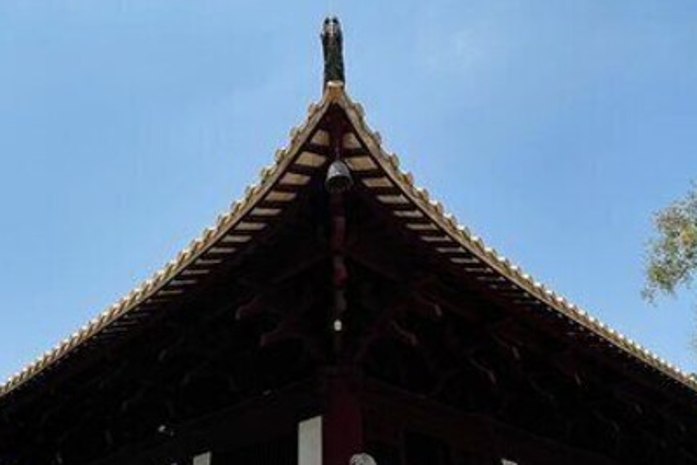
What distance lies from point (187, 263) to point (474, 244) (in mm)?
2660

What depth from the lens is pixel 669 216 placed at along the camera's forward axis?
75.2ft

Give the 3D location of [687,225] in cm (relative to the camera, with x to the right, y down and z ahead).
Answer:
(1079, -24, 2240)

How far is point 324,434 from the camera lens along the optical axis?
7055 millimetres

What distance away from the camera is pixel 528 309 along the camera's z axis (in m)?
7.29

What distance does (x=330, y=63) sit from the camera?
5.27 meters

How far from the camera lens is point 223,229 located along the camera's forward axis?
5773 millimetres

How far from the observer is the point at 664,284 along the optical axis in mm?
23296

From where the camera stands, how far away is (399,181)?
5.51m

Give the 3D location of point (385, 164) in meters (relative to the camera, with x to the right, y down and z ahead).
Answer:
(0.28, -0.54, 5.36)

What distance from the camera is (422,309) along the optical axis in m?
6.96

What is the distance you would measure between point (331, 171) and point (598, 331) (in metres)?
4.38

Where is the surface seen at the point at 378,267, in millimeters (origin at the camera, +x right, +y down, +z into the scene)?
(269, 326, 6445)

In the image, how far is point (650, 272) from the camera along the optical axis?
23553 millimetres
